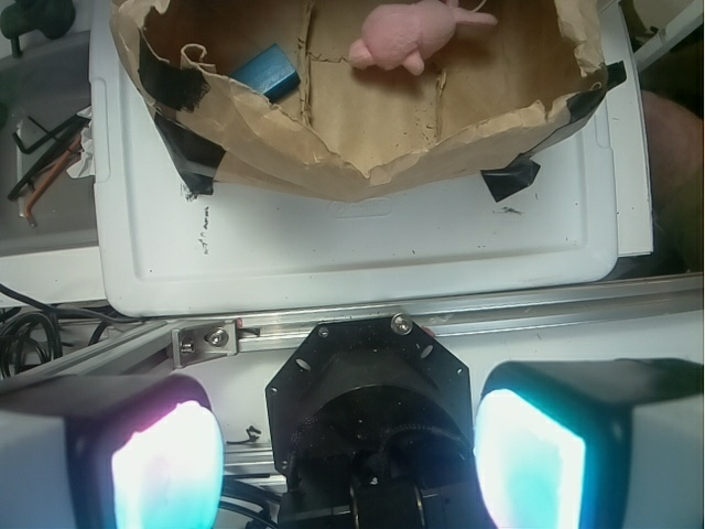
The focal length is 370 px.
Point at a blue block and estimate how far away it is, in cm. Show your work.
Pixel: (267, 69)
Endpoints: (253, 58), (280, 99)
Apparent size = √((280 - 253)² + (99 - 58)²) = 49 px
Physical size ≈ 3.7 cm
Depth = focal length × physical size / apparent size = 370 × 3.7 / 49 = 27.9 cm
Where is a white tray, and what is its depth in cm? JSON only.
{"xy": [331, 254], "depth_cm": 29.3}
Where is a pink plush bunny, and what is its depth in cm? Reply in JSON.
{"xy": [411, 34], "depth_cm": 25.0}
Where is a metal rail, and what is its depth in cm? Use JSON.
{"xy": [289, 330], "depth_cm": 29.8}
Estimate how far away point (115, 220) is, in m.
0.300
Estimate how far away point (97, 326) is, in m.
0.307
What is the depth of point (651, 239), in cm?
28.4
